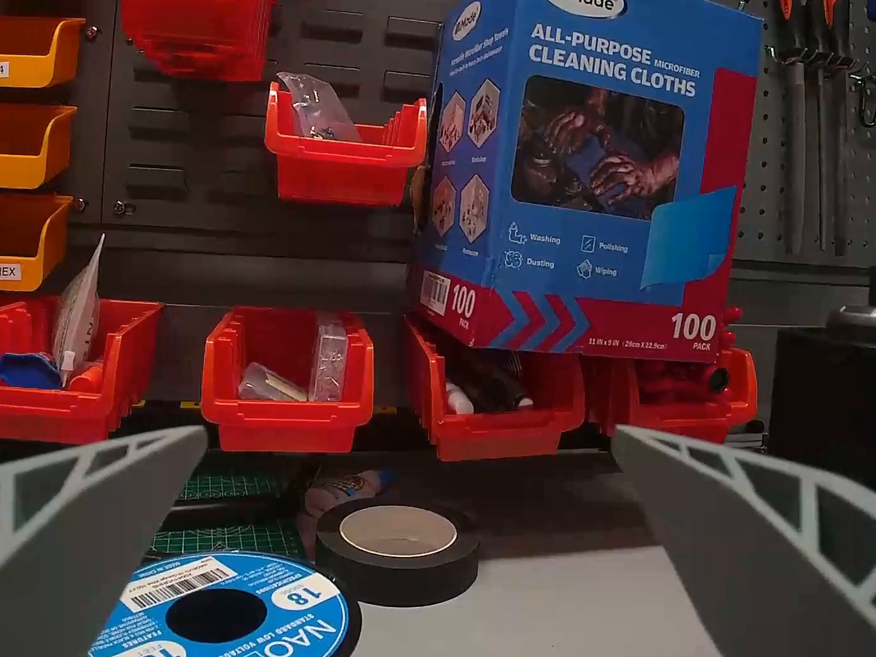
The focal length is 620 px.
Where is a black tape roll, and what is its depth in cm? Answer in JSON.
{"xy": [394, 554], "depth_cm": 38.4}
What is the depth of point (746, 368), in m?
0.436
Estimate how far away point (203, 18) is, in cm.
39.4
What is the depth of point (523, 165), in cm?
36.1
